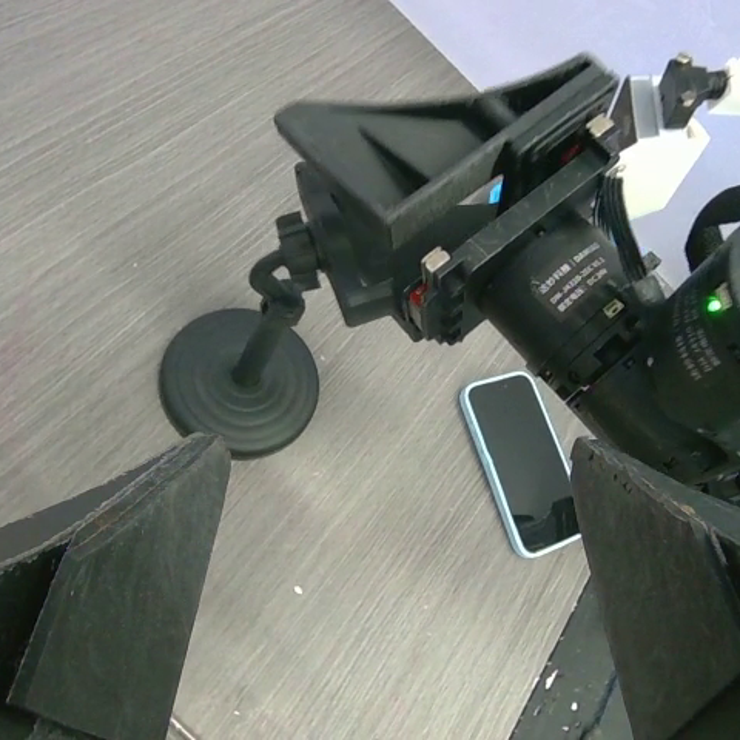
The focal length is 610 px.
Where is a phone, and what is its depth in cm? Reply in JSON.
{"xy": [521, 455], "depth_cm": 51.3}
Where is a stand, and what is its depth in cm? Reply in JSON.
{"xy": [241, 381], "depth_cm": 42.5}
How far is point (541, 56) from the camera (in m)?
0.647
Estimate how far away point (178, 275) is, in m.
0.451
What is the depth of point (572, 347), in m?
0.220
